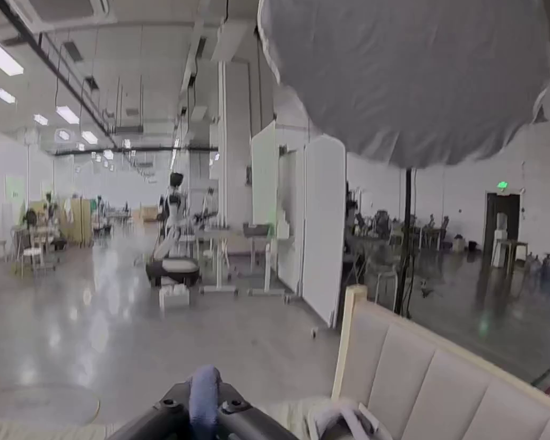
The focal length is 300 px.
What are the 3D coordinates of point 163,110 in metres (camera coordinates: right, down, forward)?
(-2.681, -2.868, 7.081)

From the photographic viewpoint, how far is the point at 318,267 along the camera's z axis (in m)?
2.973

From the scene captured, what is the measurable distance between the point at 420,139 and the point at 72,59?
25.637ft

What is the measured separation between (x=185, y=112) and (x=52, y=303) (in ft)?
18.350

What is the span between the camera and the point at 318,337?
2519 mm

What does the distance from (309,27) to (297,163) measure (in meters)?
2.958

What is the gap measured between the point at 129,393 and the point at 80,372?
1.568ft

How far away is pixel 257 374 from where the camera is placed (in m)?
1.840

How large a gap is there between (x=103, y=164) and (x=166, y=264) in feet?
13.804

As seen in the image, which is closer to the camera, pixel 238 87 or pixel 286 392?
pixel 286 392

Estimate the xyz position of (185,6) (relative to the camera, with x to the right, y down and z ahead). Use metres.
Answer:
(-1.435, -4.248, 4.856)

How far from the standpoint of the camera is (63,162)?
589.4 cm

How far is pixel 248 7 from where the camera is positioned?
503.0 cm

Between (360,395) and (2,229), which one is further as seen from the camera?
(2,229)

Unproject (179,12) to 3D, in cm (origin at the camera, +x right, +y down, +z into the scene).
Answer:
(-160.1, -423.7, 501.4)

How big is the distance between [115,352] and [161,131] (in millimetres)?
6334

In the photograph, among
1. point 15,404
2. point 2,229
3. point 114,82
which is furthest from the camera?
point 114,82

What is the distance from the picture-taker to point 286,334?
8.411ft

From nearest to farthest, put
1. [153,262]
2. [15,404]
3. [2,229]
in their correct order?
[15,404]
[153,262]
[2,229]

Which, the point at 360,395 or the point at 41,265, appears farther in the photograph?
the point at 41,265

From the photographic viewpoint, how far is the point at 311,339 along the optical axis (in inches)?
96.75

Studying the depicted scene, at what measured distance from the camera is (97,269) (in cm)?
449.3

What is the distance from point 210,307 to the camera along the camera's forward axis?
10.396 ft
